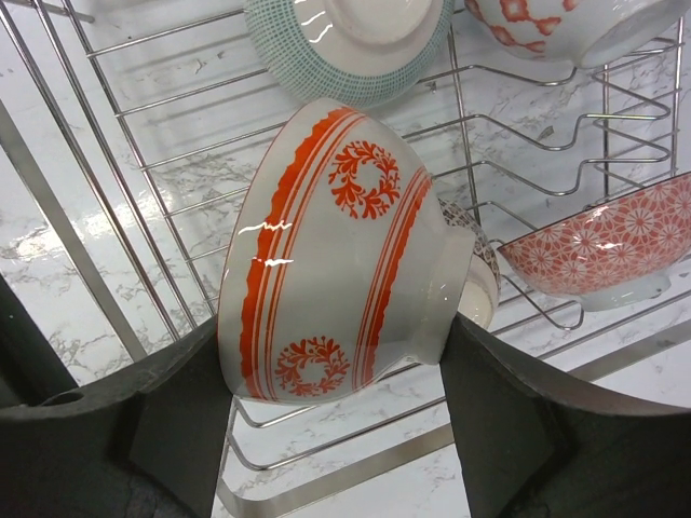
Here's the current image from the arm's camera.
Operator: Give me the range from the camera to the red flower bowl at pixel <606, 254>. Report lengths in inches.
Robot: It's 8.6 in away.
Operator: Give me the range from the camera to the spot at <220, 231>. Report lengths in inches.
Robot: It's 11.2 in away.
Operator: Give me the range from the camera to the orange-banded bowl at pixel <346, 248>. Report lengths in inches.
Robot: It's 4.4 in away.
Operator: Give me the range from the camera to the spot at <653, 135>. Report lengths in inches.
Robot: It's 13.4 in away.
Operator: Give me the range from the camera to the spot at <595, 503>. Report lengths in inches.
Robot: It's 2.4 in away.
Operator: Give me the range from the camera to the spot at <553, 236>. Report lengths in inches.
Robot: It's 9.0 in away.
